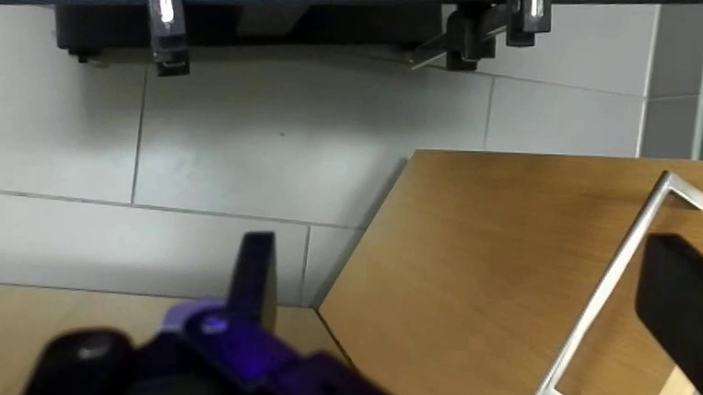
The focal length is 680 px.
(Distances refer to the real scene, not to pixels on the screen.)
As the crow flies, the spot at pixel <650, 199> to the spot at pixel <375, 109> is 62.9 cm.
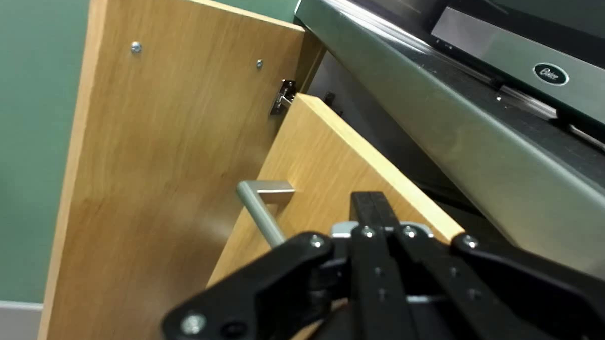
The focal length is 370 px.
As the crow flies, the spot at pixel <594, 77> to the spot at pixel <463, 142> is 23.3 cm.
